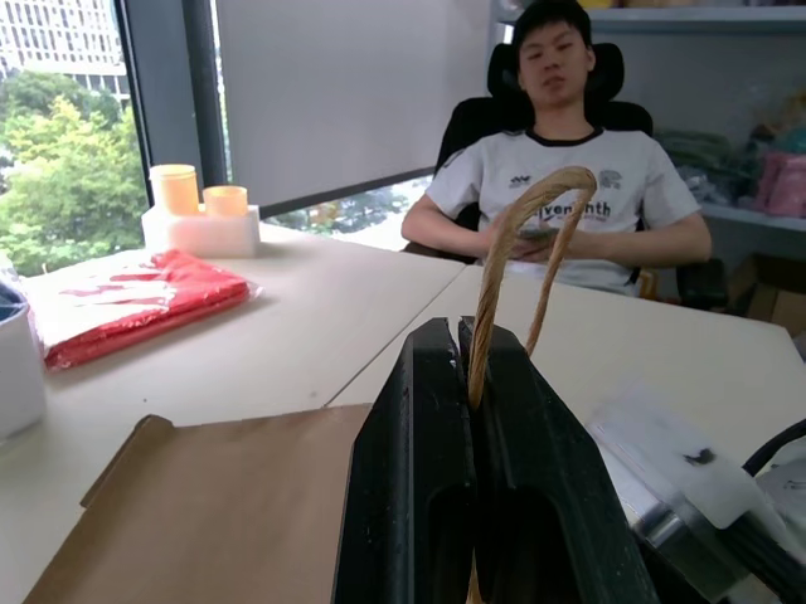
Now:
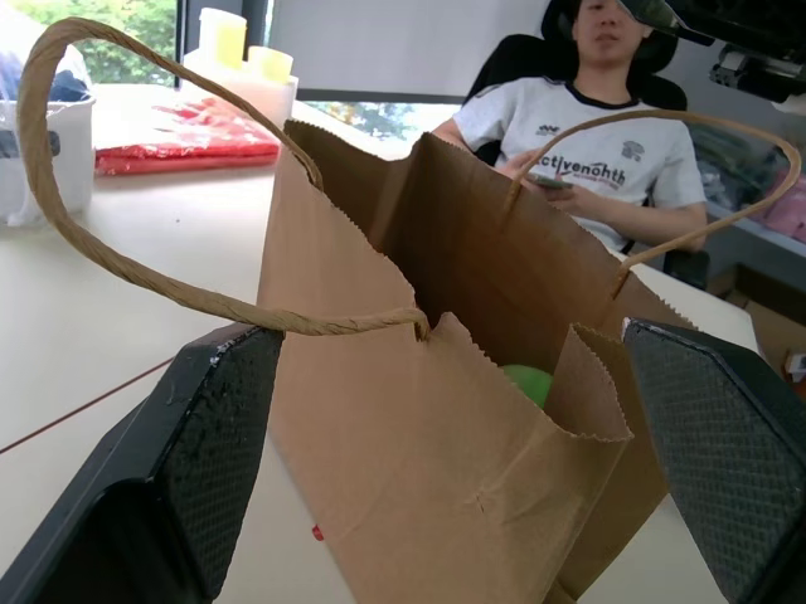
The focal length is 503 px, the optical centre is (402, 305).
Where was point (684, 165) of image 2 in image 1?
[666, 179]
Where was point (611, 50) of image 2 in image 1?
[561, 91]
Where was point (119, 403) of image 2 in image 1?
out of view
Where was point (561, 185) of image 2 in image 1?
[546, 233]
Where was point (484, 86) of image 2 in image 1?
[449, 154]
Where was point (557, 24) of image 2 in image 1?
[502, 80]
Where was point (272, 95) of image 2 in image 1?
[234, 229]
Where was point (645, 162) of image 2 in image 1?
[626, 188]
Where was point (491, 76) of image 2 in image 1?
[453, 144]
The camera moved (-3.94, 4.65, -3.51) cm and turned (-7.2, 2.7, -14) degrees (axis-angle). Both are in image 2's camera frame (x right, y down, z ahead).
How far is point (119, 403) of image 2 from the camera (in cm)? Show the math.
In image 1: out of view, so can't triangulate
Depth ≈ 26.7 cm
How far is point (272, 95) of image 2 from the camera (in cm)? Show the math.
In image 1: (234, 229)
Lens distortion: small
Corrected for the turn = (234, 229) rotated by (7.2, -2.7, 14) degrees = (234, 118)
Disparity in x = 234 - 272 = -38 px
Pixels from centre = 234 - 402 = -168 px
Depth = (focal length · move right - pixels from centre · move ahead) / disparity = (503 · (-3.94) - (-168) · (-3.51)) / (-38) = (-1981.82 - 589.68) / (-38) = -2571.5 / (-38) = 67.7 cm
